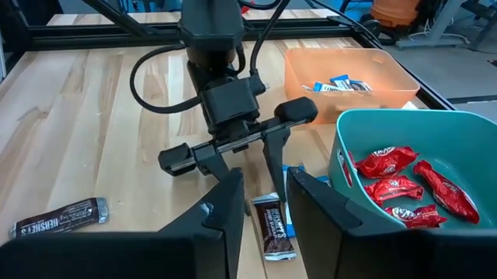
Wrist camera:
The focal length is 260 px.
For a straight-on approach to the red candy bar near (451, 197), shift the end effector 9 inches right and 4 inches down.
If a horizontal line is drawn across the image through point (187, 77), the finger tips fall below it.
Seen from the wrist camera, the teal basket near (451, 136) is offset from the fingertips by 10 inches right.
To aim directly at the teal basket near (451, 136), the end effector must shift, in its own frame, down.
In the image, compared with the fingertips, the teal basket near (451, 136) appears higher.
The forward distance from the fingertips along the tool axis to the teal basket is 8 inches.
